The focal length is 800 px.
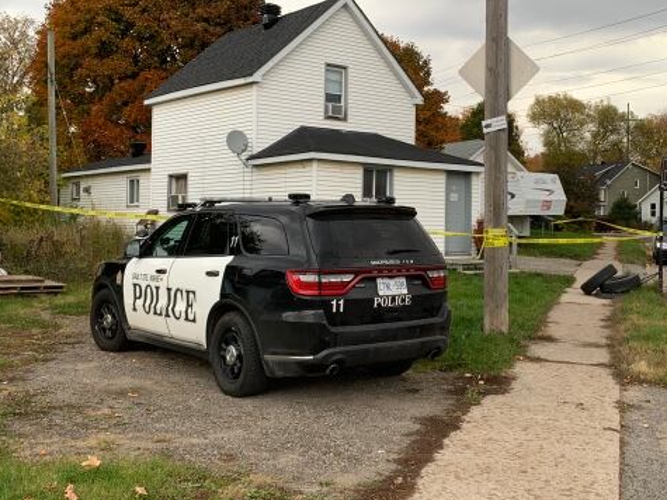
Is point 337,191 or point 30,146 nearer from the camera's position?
point 337,191

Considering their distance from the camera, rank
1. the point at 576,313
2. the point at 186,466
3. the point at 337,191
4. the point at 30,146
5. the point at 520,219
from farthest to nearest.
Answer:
the point at 520,219 → the point at 30,146 → the point at 337,191 → the point at 576,313 → the point at 186,466

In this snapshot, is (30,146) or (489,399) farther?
(30,146)

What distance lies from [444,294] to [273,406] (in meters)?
1.74

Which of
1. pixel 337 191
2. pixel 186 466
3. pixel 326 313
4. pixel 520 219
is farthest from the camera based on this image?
pixel 520 219

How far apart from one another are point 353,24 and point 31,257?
10978 millimetres

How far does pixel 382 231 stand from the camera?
6.73 meters

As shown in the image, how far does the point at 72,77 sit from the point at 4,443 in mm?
36229

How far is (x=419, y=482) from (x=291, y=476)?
746 millimetres

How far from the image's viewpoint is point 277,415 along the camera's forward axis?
6244mm

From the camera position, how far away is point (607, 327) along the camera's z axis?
10.9 metres

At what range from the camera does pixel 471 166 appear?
22353 mm

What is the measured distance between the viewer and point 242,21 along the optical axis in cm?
3891

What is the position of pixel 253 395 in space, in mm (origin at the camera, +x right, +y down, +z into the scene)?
(-659, 1210, 6791)

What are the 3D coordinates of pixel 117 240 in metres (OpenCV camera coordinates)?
(-5.02, -0.22, 19.29)

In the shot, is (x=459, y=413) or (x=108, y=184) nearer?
(x=459, y=413)

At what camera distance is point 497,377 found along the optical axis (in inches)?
300

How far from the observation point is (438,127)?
46.1 m

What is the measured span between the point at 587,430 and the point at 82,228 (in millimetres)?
15595

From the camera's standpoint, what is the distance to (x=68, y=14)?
127 feet

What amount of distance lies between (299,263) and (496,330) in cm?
393

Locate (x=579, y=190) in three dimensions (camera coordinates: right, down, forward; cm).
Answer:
(1649, -401, 5266)

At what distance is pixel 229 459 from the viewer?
16.7 ft
